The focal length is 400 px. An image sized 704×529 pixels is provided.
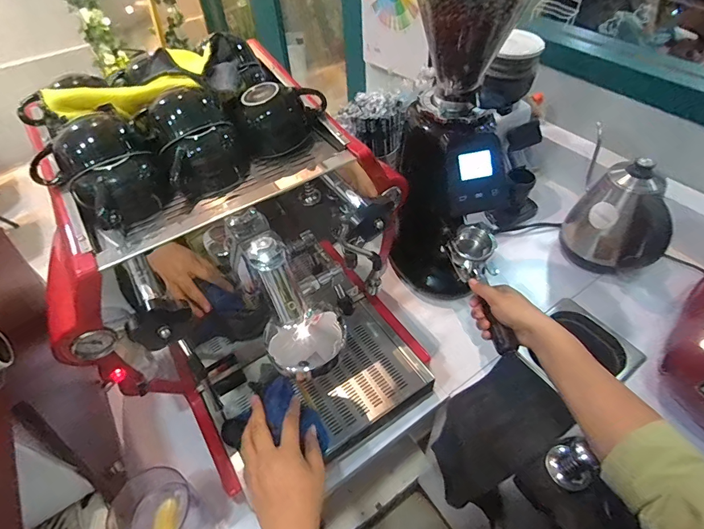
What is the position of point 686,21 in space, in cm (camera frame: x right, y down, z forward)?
(110.3, -80.0, 130.5)

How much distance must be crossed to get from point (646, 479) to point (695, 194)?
0.631m

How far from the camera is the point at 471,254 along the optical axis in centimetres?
65.8

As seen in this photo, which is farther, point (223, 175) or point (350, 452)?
point (350, 452)

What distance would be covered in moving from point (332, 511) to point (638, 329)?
1011 mm

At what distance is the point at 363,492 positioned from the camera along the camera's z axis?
4.140 feet

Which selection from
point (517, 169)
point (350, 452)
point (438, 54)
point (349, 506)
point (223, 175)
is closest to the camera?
point (223, 175)

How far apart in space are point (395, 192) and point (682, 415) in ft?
1.777

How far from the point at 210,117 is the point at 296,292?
0.744 ft

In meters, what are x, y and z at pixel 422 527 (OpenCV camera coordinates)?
(0.217, 0.814, 1.229)

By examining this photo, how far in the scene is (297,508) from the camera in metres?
0.419

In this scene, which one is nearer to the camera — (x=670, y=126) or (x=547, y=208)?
(x=670, y=126)

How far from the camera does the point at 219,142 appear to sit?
465 millimetres

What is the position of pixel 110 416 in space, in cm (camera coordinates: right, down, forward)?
(-37.5, 23.6, 61.6)

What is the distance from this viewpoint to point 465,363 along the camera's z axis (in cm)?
67.7

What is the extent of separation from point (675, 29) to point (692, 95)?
0.981 m

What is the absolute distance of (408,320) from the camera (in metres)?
0.750

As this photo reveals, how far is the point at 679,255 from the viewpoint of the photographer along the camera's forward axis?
2.581ft

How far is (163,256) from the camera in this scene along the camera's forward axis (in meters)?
0.636

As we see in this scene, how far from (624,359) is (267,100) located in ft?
2.298

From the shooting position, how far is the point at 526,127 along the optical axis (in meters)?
0.777

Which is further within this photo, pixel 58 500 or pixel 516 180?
pixel 516 180

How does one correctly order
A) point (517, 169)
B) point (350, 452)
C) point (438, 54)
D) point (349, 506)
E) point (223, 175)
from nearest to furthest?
point (223, 175), point (438, 54), point (350, 452), point (517, 169), point (349, 506)
